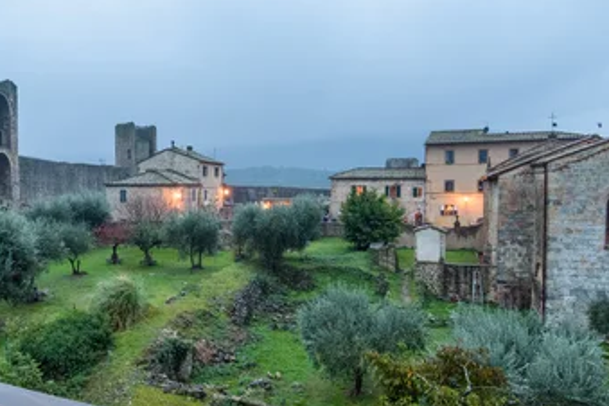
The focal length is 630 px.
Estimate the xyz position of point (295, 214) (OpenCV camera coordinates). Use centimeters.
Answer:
(-49, 59, 3100)

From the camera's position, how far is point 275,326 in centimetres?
2109

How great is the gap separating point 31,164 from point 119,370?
31.2 metres

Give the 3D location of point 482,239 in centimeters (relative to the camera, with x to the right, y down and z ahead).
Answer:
(878, 188, 3268)

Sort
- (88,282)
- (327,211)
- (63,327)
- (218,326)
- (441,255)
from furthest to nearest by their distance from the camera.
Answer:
1. (327,211)
2. (441,255)
3. (88,282)
4. (218,326)
5. (63,327)

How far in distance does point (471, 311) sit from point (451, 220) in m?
29.1

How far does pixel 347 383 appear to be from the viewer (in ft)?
49.0

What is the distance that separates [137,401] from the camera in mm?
11213

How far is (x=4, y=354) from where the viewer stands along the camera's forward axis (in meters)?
12.3

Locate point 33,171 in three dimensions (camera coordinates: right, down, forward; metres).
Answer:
(-18.07, -2.11, 40.11)

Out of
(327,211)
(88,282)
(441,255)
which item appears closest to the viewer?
(88,282)

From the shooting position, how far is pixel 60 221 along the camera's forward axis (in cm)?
2743

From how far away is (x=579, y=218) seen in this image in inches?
842

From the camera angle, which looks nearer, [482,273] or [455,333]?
[455,333]

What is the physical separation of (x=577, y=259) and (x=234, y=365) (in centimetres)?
1204

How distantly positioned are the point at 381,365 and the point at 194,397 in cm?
507

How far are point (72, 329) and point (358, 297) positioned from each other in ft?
22.5

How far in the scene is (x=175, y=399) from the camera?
11.8 metres

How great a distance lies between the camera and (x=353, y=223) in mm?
35093

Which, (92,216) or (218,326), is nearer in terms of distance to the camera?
(218,326)

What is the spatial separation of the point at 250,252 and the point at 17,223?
1464cm

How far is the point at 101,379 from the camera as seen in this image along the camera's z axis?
40.3 ft

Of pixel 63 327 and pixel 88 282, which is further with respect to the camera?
pixel 88 282
